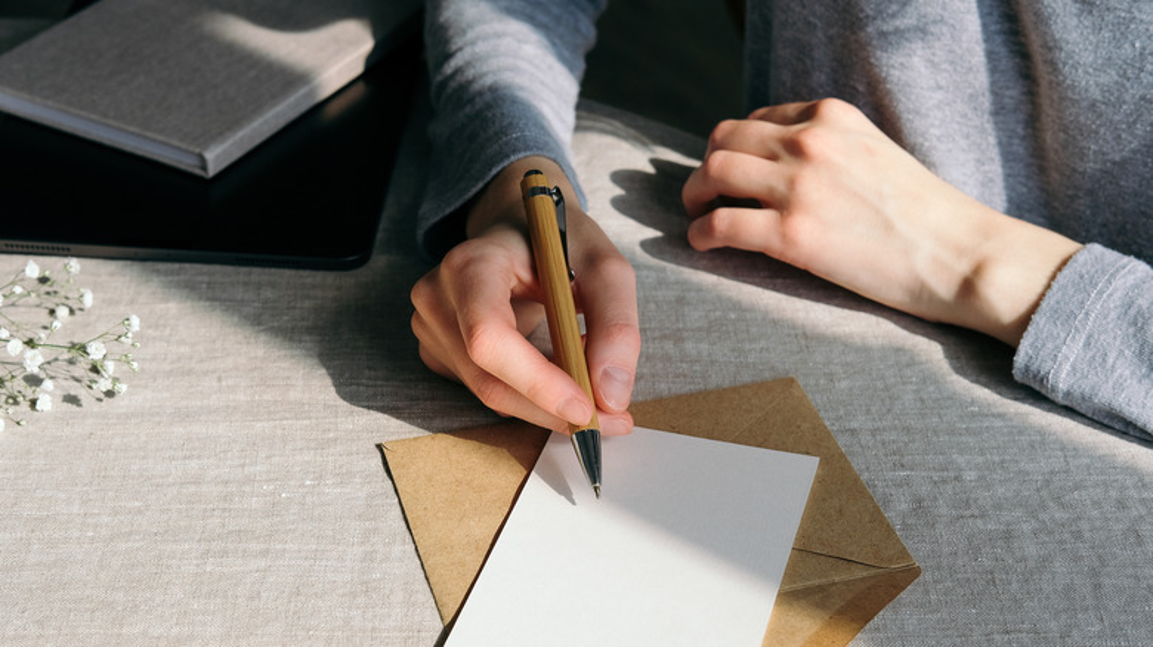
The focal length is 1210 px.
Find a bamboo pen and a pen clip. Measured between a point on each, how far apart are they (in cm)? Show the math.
Bamboo pen: pixel (562, 306), depth ≈ 43.0 cm
Pen clip: pixel (562, 226), depth ≈ 46.3 cm
Gap across the image ≈ 3.1 cm
Depth gap = 46.3 - 43.0 = 3.3 cm
Distance = √(gap across the image² + depth gap²) = √(3.1² + 3.3²) = 4.5 cm
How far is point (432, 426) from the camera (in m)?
0.446
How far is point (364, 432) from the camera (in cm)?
44.1
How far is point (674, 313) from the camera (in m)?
0.500
